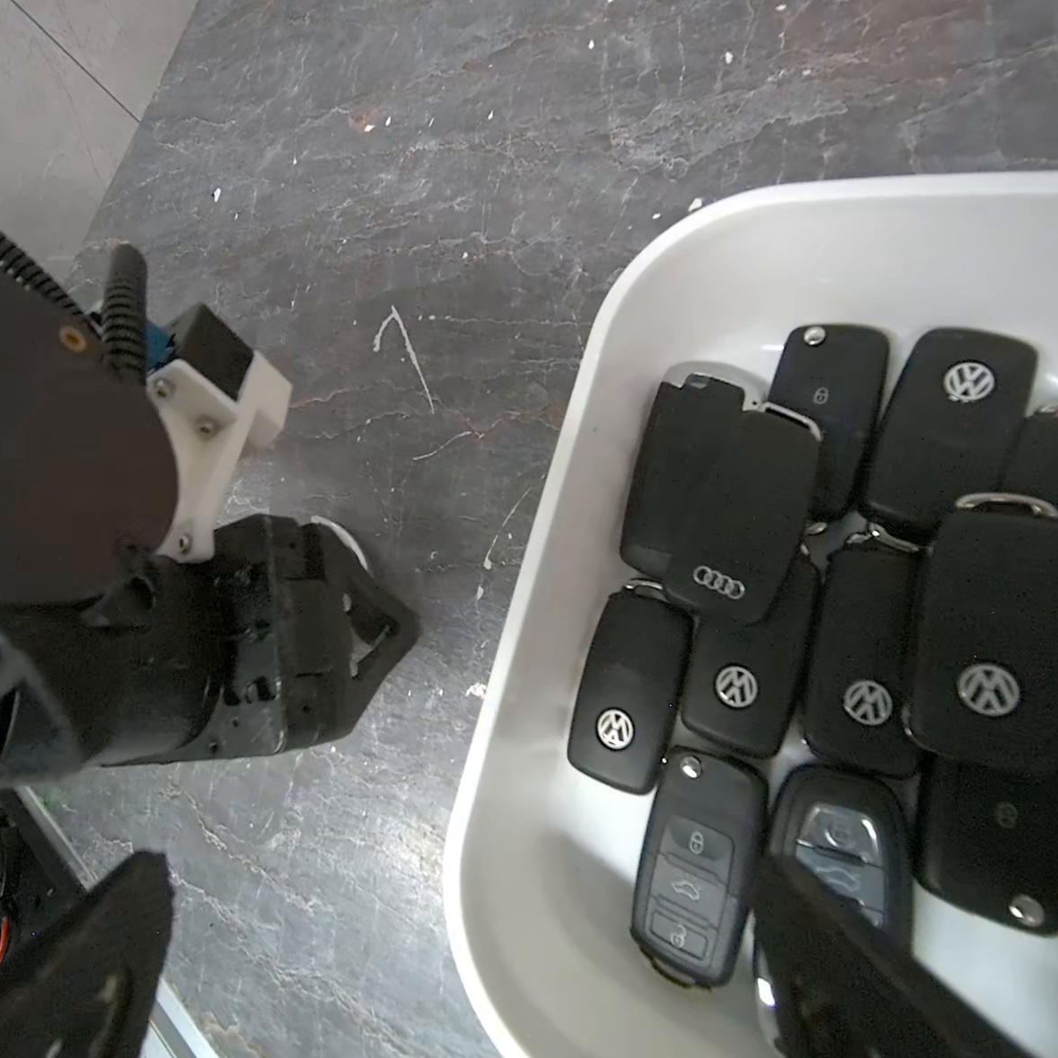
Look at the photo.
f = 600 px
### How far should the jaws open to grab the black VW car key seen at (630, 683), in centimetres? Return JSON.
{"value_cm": 3.2}

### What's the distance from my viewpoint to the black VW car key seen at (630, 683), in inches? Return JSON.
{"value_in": 8.3}

